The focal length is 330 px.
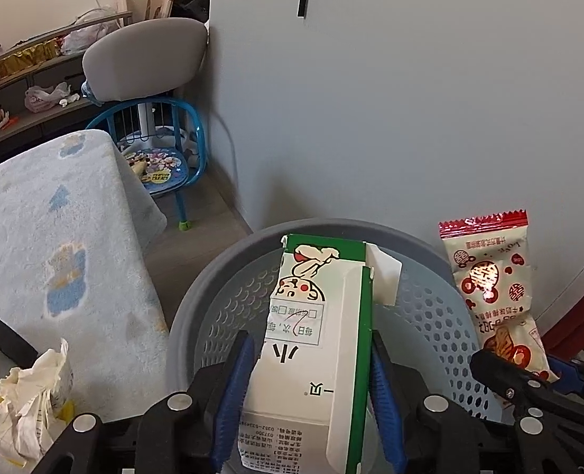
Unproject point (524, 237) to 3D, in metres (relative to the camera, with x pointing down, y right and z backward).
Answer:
(-0.002, 0.114, -0.131)

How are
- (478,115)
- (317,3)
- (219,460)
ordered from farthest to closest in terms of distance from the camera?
(317,3) → (478,115) → (219,460)

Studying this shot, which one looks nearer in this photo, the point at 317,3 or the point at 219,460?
the point at 219,460

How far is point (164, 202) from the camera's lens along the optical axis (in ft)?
3.259

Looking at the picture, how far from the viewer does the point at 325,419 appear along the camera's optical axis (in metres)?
0.088

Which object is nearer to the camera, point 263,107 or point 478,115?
point 478,115

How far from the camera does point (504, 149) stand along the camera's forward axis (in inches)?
10.16

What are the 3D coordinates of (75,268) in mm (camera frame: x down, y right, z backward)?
(25, -204, -256)

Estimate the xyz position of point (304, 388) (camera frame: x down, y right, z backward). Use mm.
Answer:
(47, 4, -94)

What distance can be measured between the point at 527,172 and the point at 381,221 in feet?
0.765

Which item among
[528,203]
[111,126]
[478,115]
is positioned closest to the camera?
[528,203]

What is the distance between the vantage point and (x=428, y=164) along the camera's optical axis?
13.75 inches

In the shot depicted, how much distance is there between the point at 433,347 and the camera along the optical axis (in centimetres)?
29.8

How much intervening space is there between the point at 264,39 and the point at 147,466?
68.2cm

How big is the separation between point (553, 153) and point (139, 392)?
0.382 m

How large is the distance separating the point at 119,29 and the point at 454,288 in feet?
2.882

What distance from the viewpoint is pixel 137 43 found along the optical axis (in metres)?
0.659

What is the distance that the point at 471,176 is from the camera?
30.2 centimetres

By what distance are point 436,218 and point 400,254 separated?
10.4 centimetres

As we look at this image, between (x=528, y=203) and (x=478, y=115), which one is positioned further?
(x=478, y=115)

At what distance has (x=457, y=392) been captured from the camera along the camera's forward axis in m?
0.253

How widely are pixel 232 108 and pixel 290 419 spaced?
83.5 centimetres

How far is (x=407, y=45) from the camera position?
12.35 inches
